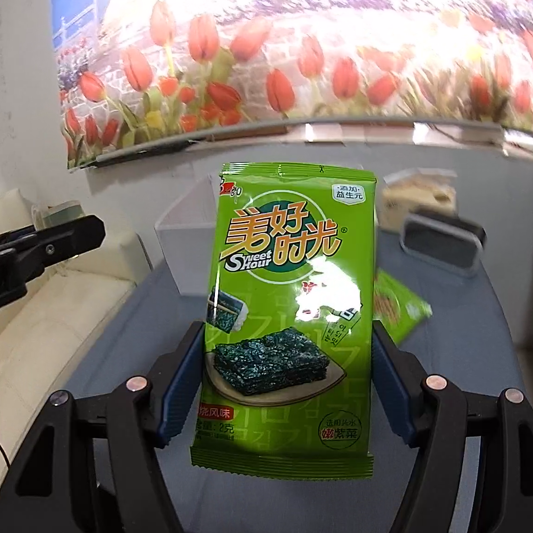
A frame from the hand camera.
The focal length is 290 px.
What gripper opening do I need for the green seaweed packet at x=289, y=303? Give it in centimetres. Digits only.
6.6

distance camera the green seaweed packet at x=289, y=303
Give it in centimetres. Digits only.
11.2

Which one is closer up, the black speaker at x=442, y=238 or the tissue box at x=419, y=196?
black speaker

How far is the green seaweed packet at x=289, y=303 from the black speaker at x=442, y=238? Give it in centimetres. Digits only.
36.5

